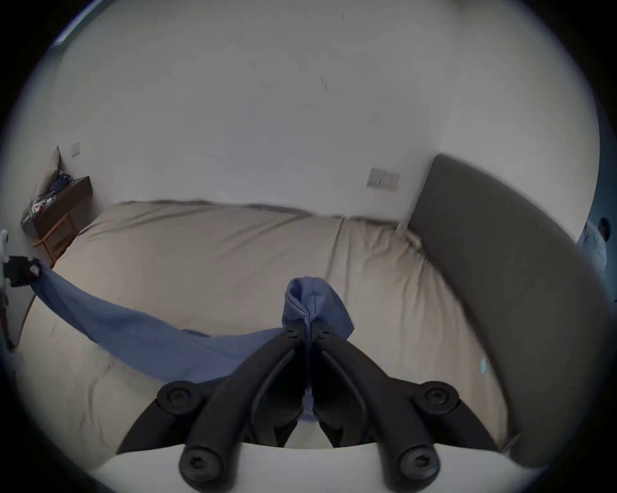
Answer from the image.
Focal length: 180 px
From the camera's point of view, which is nearer: pixel [215, 294] or pixel [332, 152]?
pixel [215, 294]
From the camera's point of view, which is nearer: pixel [212, 317] or pixel [424, 120]?
pixel [212, 317]
From the camera's point of view, which is nearer: pixel [453, 282] or pixel [419, 134]?
pixel [453, 282]
I need to know if pixel [227, 195] is closer than 37 centimetres to the camera. Yes or no?
no
